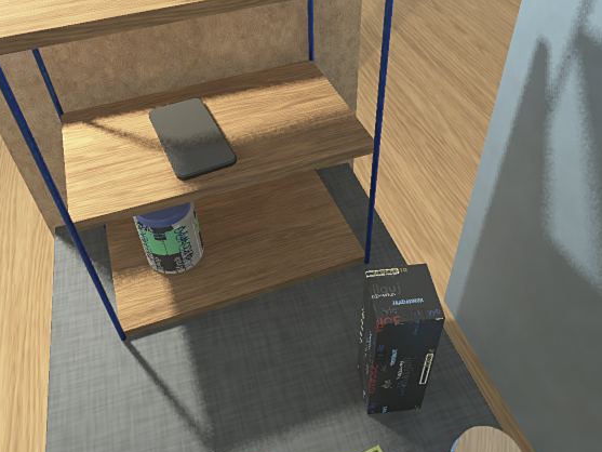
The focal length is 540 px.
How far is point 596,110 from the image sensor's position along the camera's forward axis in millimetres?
810

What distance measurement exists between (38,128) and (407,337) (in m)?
0.609

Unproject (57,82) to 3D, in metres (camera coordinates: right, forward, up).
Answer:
(-0.345, 0.750, 0.203)

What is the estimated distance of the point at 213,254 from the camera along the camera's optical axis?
0.854 meters

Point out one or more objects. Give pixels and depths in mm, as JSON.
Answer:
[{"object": "jar", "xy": [171, 238], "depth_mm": 768}, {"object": "phone", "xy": [191, 138], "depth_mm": 687}]

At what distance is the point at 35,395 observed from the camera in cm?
136.8

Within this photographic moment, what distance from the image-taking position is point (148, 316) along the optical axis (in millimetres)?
777

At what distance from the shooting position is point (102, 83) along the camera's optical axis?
770 mm

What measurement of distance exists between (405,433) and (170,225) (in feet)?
1.346

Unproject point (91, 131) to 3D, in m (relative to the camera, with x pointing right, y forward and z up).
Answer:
(-0.284, 0.719, 0.128)

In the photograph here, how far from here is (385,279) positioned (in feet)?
1.891

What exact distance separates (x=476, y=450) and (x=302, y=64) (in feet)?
1.891

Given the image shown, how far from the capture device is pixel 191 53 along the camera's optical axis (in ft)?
2.553

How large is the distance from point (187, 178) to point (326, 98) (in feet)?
0.793

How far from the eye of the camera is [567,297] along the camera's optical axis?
98.8 centimetres
